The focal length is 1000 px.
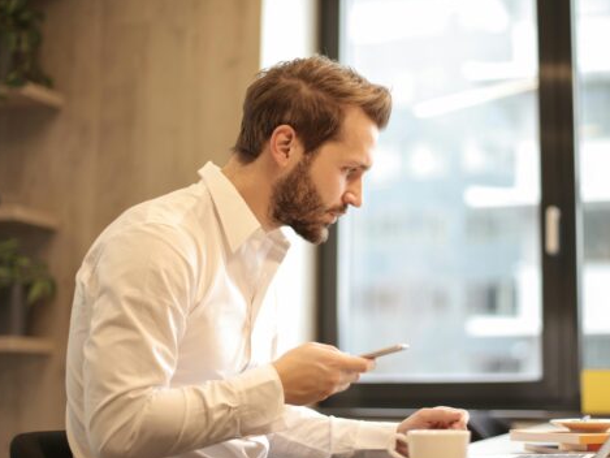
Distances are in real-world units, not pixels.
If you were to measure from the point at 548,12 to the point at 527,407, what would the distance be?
1392 mm

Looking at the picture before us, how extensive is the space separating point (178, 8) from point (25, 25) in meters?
0.55

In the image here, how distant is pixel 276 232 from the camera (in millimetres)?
2015

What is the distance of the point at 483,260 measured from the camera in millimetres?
3517

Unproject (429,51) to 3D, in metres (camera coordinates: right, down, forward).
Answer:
(0.46, -0.66, 3.70)

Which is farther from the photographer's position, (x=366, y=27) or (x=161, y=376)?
(x=366, y=27)

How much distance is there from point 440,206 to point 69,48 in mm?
1487

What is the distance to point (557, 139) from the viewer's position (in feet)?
11.3

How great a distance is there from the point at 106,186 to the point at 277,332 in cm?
158

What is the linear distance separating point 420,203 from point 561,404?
866mm

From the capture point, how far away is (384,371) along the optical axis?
3602 mm

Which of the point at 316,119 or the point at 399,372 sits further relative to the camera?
the point at 399,372

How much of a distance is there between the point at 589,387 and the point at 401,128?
46.7 inches

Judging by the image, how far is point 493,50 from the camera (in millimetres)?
3597

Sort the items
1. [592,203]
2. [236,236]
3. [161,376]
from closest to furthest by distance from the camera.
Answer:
[161,376] → [236,236] → [592,203]

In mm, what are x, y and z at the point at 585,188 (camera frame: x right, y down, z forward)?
(974, -142, 3430)

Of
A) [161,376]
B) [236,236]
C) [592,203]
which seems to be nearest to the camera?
[161,376]

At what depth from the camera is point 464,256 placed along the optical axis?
355 centimetres

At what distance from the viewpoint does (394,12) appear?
378 cm

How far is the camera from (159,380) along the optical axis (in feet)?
5.08

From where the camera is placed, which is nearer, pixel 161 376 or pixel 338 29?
pixel 161 376

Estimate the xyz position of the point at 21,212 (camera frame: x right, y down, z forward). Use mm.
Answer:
(-968, -55, 3444)

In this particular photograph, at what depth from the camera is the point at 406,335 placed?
11.8 ft
